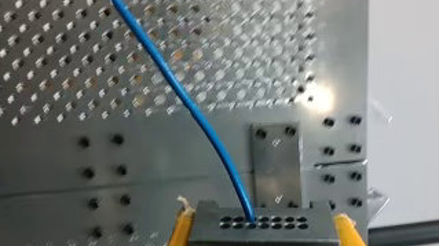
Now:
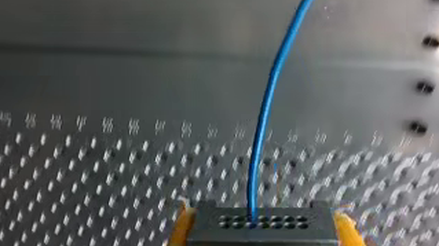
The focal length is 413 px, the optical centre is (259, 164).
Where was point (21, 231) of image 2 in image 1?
out of view
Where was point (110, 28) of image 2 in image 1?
out of view
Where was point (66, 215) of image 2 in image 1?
out of view
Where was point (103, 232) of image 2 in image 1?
out of view
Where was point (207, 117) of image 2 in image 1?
out of view
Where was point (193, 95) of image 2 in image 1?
out of view
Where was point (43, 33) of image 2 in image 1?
out of view
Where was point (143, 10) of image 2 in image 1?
out of view
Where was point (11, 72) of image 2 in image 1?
out of view
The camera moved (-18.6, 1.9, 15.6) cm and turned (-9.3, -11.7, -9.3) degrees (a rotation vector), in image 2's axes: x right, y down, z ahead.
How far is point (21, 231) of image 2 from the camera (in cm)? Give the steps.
Match in image 1: out of view, so can't triangulate
Depth ~ 35.1 cm
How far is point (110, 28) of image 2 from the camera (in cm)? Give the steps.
Match in image 1: out of view, so can't triangulate
Depth ~ 28.7 cm
